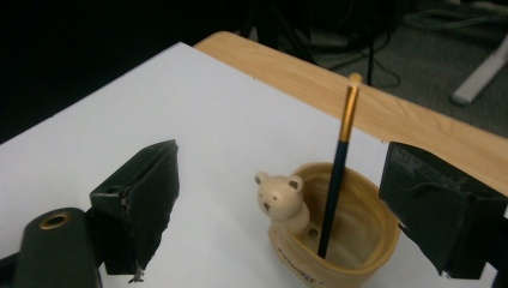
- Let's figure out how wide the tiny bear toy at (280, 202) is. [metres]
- ~0.025 m
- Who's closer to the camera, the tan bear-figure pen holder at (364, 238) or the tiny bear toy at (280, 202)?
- The tiny bear toy
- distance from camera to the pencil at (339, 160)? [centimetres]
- ~16.2 cm
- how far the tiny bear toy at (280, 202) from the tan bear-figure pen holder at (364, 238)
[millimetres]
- ~87 mm
